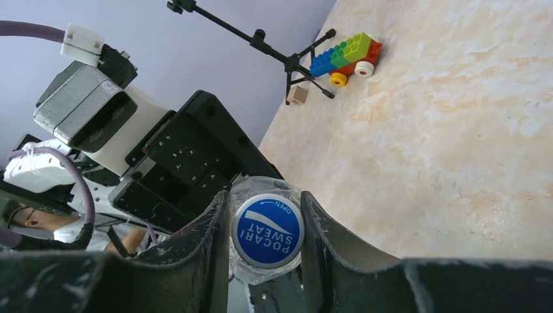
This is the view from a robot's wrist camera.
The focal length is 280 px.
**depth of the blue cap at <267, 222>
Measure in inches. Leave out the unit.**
4.3

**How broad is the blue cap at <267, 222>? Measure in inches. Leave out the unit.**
1.1

